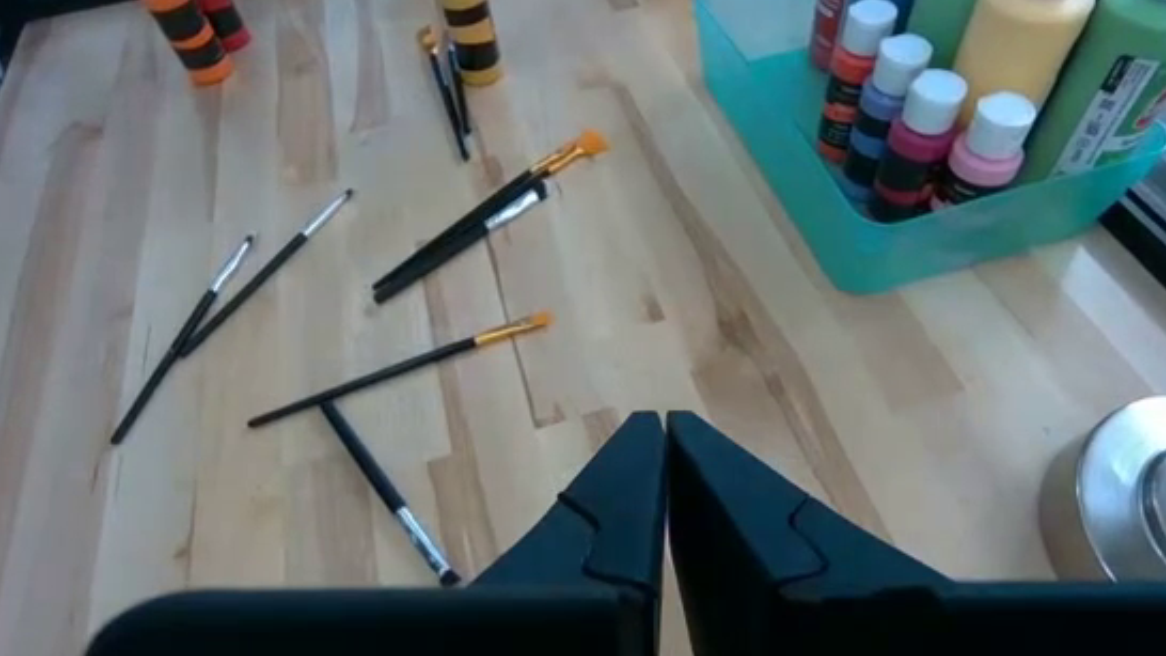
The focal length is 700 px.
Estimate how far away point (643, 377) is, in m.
0.371
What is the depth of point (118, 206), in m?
0.480
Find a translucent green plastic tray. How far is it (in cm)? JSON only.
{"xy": [754, 3], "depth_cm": 49.1}
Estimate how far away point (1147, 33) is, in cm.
30.6
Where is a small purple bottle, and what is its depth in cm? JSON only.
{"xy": [906, 52], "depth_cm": 36.2}
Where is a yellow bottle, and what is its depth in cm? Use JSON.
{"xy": [1034, 3], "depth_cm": 31.6}
